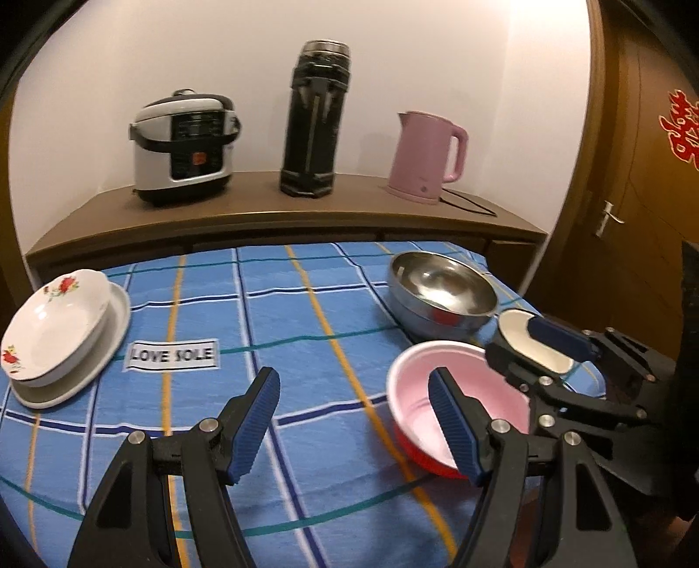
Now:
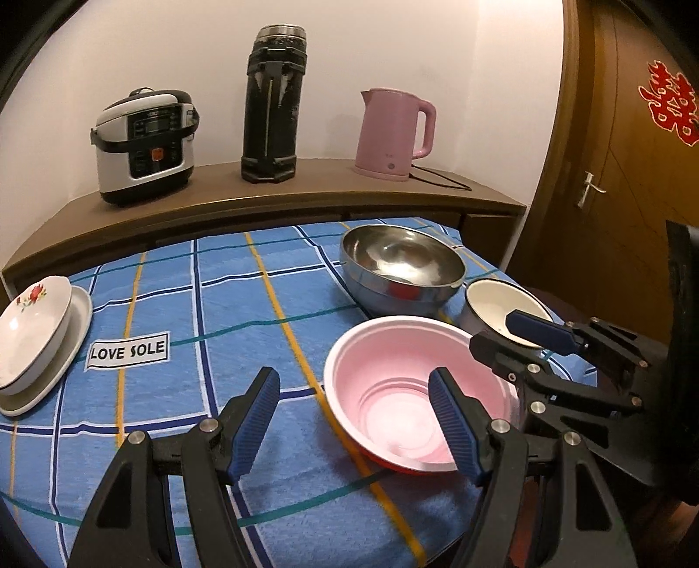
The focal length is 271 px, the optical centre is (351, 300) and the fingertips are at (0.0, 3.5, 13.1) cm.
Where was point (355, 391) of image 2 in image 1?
[403, 406]
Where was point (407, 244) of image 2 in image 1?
[448, 272]
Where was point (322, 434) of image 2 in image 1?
[372, 444]
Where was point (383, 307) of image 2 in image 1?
[424, 330]
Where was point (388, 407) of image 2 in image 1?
[429, 421]
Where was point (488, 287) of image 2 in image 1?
[517, 316]
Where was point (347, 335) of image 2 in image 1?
[404, 357]
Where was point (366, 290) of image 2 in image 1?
[411, 314]
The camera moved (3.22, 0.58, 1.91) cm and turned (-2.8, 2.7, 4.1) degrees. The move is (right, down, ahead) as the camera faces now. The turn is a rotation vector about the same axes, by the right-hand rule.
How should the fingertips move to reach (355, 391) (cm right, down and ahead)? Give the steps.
Match in image 1: (403, 406)
Lens distortion: too large to triangulate
Depth by eye ≈ 16.9 cm
Right of the camera ≈ 0.2 cm
Down from the camera ≈ 5.9 cm
Offset = (right, down, depth) − fingertips = (0.2, 5.9, 16.9) − (0.0, 3.5, 13.1) = (0.2, 2.4, 3.8) cm
Would closing now pinch that exact spot? no
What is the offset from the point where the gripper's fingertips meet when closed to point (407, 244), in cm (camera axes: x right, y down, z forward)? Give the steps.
Match in image 1: (448, 272)
Lens distortion: too large to triangulate
Depth by eye ≈ 29.7 cm
Right of the camera ≈ 6.3 cm
Down from the camera ≈ -6.4 cm
Offset = (right, down, depth) − fingertips = (6.3, -6.4, 29.7) − (0.0, 3.5, 13.1) = (6.3, -9.9, 16.6) cm
Would closing now pinch that exact spot? no
